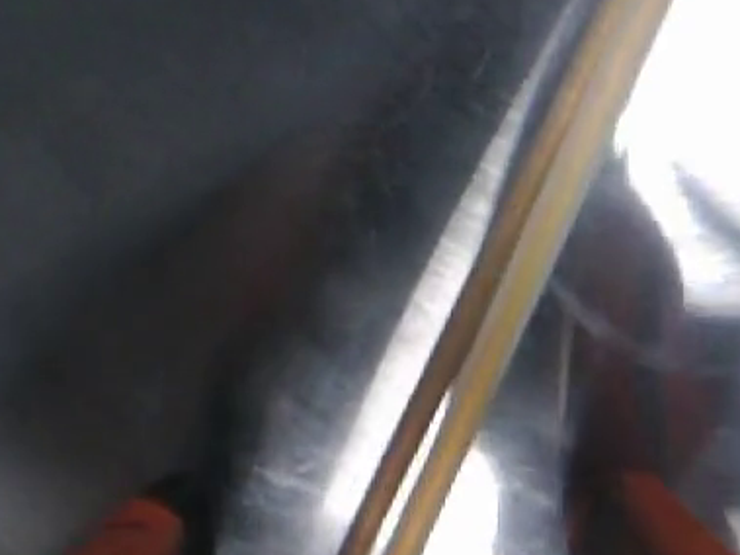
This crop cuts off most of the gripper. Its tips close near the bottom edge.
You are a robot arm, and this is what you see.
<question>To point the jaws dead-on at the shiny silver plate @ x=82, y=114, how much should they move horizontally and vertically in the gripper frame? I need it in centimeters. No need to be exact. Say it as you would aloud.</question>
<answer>Left four centimetres, up five centimetres.</answer>
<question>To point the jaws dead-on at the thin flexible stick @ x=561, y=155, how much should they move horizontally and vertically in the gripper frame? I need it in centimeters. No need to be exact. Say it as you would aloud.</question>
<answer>Right two centimetres, up five centimetres.</answer>
